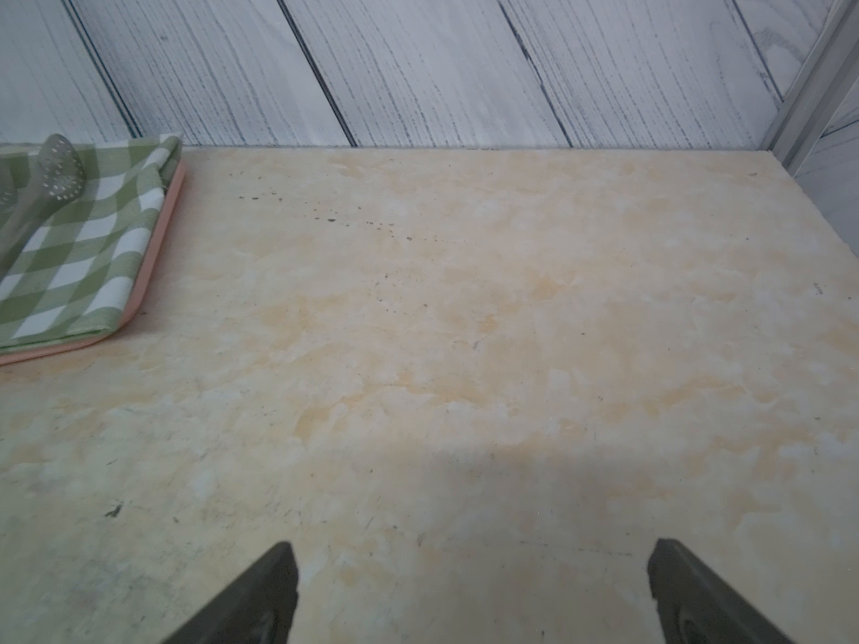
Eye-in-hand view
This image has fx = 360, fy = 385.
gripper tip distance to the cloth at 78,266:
31.5 centimeters
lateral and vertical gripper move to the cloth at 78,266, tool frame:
26.5 centimeters left; 2.3 centimeters up
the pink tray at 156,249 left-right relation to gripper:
Left
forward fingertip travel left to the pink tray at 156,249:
18.3 centimeters
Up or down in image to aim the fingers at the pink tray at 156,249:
Up
